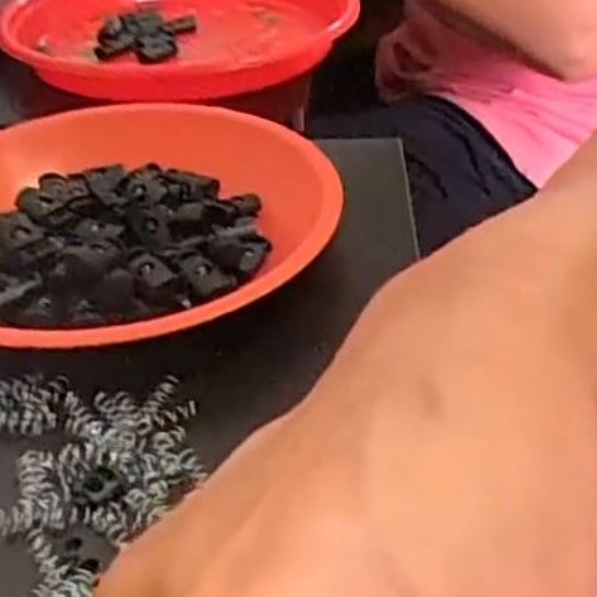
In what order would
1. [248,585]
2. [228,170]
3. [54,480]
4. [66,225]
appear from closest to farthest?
[248,585]
[54,480]
[66,225]
[228,170]

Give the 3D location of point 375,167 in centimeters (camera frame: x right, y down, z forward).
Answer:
(4.2, -7.2, 47.8)

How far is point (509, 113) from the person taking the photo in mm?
823

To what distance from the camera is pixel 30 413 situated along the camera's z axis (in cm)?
31.4

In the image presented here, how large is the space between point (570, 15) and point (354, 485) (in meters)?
0.63

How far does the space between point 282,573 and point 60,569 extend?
16.9 centimetres

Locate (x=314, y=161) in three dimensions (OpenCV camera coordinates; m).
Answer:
(0.008, -0.066, 0.422)

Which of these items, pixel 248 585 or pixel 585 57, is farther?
pixel 585 57

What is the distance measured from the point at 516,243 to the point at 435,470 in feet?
0.18

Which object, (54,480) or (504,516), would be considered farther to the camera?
(54,480)

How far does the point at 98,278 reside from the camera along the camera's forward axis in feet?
1.16

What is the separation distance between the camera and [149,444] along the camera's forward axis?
297 millimetres

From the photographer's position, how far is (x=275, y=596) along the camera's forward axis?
0.11m

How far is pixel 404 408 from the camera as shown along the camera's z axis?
0.14m

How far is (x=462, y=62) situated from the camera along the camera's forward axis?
0.86 metres

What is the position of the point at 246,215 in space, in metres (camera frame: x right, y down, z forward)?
(-0.024, -0.039, 0.409)

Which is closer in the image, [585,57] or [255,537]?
[255,537]

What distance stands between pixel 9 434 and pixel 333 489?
21.3 cm

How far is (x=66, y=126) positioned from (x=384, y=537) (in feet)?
1.29

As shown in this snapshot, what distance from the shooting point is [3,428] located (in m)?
0.31

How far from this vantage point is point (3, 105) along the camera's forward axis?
1.929 feet

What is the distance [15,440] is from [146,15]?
442mm

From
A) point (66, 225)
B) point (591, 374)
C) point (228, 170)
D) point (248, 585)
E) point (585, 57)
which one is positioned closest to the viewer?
point (248, 585)
